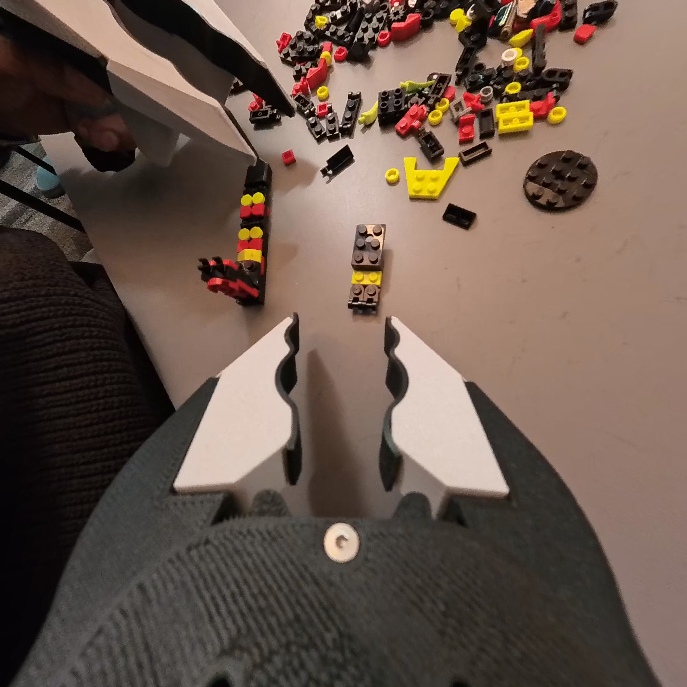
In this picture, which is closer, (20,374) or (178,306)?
(20,374)

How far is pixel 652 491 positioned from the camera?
11.8cm

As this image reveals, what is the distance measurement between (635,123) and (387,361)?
17.3 cm

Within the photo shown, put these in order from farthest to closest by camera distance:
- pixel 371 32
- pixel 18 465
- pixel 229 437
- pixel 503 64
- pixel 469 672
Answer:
pixel 371 32 > pixel 503 64 > pixel 18 465 > pixel 229 437 > pixel 469 672

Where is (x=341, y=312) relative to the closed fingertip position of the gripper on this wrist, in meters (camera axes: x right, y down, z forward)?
(-0.001, -0.003, 0.014)

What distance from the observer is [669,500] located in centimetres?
11.6

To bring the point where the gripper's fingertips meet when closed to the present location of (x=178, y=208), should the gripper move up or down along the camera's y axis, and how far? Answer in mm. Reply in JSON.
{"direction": "up", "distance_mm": 86}

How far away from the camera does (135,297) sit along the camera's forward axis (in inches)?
8.19

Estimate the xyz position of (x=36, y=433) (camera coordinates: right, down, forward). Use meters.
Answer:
(-0.147, 0.043, 0.138)

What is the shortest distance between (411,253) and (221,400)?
0.419ft

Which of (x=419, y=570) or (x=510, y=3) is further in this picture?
(x=510, y=3)

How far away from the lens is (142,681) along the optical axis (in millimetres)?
37

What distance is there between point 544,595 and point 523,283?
13.7 centimetres

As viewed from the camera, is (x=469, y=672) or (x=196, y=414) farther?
(x=196, y=414)

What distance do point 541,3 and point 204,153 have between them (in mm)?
228

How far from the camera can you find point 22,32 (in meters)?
0.114

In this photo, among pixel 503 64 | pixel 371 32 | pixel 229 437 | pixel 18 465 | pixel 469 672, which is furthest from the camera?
pixel 371 32

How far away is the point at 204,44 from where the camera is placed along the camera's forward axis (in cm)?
15.6

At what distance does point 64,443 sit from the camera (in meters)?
0.143

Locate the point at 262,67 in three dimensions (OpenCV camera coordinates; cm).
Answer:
(-4.4, -15.0, 15.7)

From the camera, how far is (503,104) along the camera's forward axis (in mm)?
160

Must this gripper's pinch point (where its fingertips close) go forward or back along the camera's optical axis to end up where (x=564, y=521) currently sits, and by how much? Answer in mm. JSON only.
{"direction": "back", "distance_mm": 96}

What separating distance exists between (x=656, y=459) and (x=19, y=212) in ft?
7.664

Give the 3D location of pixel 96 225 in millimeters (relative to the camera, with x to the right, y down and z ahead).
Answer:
(-199, -94, 232)

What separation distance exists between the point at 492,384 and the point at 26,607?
22.3 cm

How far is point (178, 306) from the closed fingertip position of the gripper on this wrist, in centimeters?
12.2

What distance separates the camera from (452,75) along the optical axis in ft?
0.580
